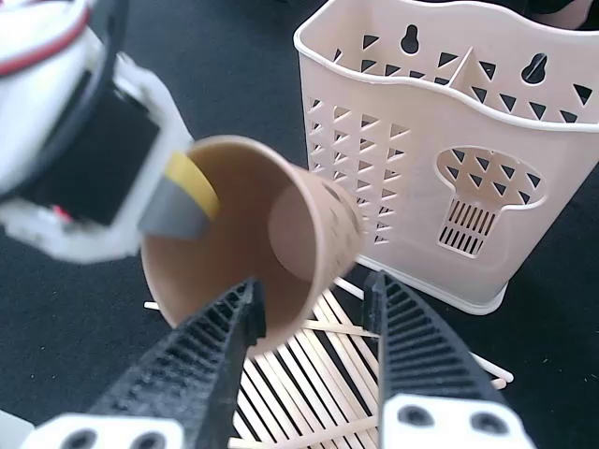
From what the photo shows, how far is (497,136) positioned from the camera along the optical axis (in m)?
0.18

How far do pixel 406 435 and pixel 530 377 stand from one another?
0.22 meters

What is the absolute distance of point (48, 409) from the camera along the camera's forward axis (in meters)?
0.26

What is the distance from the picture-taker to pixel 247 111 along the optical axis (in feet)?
1.31

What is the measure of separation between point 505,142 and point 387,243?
0.11m

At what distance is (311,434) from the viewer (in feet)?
0.78

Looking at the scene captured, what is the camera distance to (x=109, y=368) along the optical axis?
26.8 cm

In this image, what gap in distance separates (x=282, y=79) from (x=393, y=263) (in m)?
0.23

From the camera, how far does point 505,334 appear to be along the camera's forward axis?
0.26 m

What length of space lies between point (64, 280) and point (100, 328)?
0.168 ft

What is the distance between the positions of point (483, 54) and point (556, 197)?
86 millimetres

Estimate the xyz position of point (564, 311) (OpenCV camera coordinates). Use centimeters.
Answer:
(17.1, 5.9, 27.0)

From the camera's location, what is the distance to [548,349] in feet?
0.84

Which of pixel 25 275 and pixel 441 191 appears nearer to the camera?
pixel 441 191

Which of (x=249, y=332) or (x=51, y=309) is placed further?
(x=51, y=309)

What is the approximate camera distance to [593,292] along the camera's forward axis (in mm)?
276

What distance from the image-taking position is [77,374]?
0.27 m

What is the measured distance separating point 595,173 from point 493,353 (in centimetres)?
18.0

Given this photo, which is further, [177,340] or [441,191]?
[441,191]

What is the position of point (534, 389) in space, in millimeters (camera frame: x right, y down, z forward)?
(138, 98, 244)

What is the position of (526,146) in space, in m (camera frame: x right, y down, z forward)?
(0.097, -0.030, 0.178)

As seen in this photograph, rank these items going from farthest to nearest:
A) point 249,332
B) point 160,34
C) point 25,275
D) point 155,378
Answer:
point 160,34
point 25,275
point 249,332
point 155,378

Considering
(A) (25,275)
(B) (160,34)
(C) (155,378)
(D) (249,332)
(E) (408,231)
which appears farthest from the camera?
(B) (160,34)
